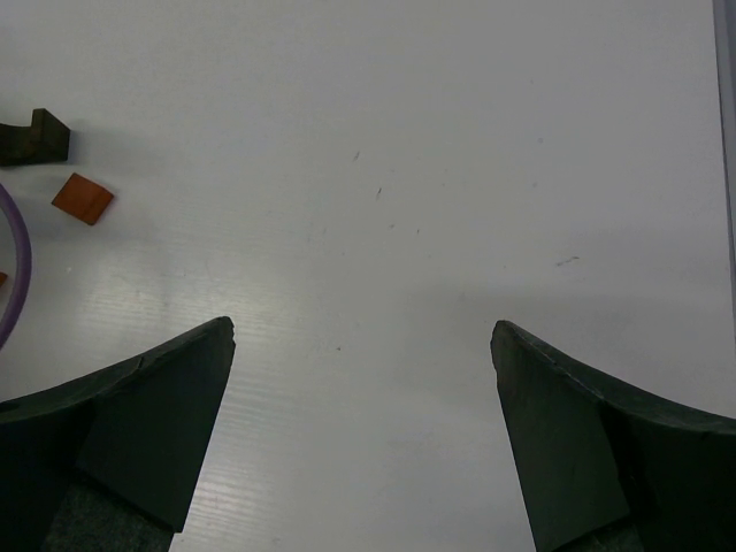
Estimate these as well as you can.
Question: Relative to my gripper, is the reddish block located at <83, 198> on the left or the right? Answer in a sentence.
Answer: Aligning the TCP with the reddish block located at <83, 198> requires a shift to the left.

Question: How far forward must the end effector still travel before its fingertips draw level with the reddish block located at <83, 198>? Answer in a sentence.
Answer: Ignoring sideways offset, the reddish block located at <83, 198> is ahead of the fingertips along the approach axis by 17.7 centimeters.

